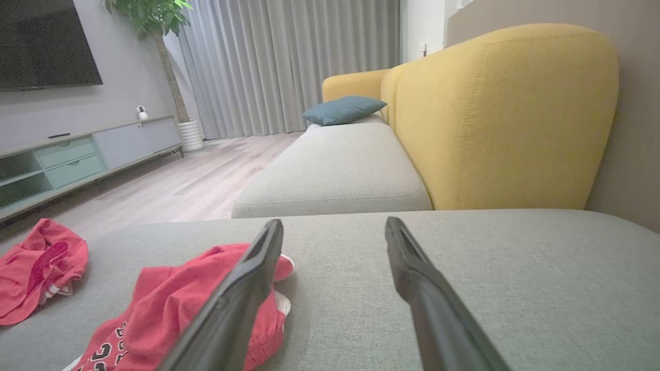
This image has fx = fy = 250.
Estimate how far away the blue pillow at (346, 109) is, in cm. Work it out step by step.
Actual span ~ 51.5 cm
Opposite edges: (309, 120), (380, 100)
Span in the image = sqrt((380 - 309)**2 + (120 - 100)**2) = 74 px
Distance from the camera = focal length * actual span / span in the image = 250 * 51.5 / 74 = 174.0 cm
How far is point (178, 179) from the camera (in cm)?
217.6
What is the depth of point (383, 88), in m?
2.283
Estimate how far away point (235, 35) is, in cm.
334.9
